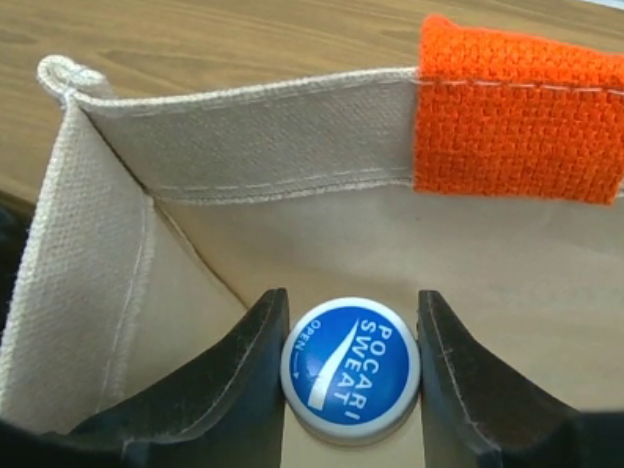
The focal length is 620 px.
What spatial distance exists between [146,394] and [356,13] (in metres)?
0.396

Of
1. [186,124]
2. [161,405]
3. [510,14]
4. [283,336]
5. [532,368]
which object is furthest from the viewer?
[510,14]

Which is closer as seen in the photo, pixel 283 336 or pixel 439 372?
pixel 439 372

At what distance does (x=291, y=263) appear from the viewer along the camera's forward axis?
151mm

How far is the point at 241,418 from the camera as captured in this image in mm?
95

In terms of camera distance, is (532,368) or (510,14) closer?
(532,368)

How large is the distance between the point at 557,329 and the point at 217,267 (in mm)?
103

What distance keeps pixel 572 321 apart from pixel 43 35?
16.93 inches

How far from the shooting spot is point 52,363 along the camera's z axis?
9.7 cm

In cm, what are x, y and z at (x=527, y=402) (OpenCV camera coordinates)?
(2.8, 2.2, 7.8)

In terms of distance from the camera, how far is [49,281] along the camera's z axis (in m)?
0.096

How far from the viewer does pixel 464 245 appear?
0.470ft

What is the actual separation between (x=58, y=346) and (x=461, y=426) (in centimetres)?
6.3

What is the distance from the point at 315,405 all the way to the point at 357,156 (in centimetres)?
5.0

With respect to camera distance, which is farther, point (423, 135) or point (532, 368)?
point (532, 368)

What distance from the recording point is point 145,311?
12.3 centimetres

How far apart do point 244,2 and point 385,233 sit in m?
0.362

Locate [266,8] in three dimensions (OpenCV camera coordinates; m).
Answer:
(-0.032, -0.164, 0.450)

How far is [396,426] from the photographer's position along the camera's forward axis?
0.124 m

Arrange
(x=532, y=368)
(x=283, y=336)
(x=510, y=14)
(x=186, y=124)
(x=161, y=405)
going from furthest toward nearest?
(x=510, y=14) > (x=532, y=368) > (x=283, y=336) > (x=186, y=124) > (x=161, y=405)

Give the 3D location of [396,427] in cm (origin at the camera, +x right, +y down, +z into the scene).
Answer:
(1.7, 3.9, 12.5)

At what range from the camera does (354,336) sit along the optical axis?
0.419 ft

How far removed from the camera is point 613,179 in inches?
4.37
